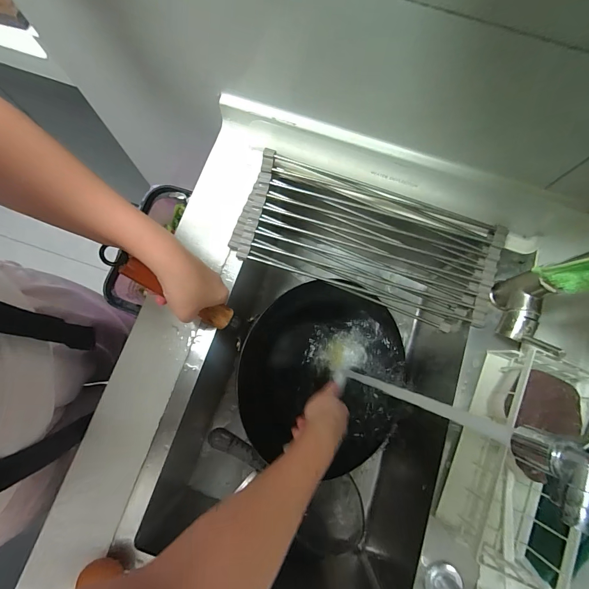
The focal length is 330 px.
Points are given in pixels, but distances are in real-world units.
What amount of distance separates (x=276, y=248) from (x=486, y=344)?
33.6cm

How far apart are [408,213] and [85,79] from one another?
0.584 m

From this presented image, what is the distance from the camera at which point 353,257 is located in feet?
1.635

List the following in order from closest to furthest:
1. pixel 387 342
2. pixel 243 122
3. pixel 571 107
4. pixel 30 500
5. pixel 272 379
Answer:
pixel 571 107 < pixel 30 500 < pixel 243 122 < pixel 387 342 < pixel 272 379

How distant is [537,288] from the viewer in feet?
1.339

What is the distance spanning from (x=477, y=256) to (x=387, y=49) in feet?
0.973

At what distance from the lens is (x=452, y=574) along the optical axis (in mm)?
410

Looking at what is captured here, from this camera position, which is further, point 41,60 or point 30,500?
point 41,60

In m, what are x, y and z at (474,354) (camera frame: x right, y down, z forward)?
(0.261, 0.087, 0.479)

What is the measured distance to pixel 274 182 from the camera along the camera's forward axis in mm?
503

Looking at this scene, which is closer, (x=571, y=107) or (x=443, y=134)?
(x=571, y=107)

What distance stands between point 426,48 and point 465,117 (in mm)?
102

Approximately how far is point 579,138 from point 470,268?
0.190m

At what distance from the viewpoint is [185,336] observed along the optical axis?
0.466 m

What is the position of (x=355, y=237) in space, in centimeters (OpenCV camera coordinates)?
(9.2, -8.6, 49.8)

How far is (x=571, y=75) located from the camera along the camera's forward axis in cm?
32.7

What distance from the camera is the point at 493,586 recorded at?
40.2 centimetres

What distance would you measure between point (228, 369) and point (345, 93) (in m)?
0.506

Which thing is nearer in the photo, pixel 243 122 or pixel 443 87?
pixel 443 87

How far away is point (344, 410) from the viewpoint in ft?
1.578

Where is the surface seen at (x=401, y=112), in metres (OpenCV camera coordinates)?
(0.143, -0.243, 0.440)

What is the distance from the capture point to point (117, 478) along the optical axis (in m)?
0.423

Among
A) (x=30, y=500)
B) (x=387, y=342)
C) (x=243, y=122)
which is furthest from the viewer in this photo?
(x=387, y=342)
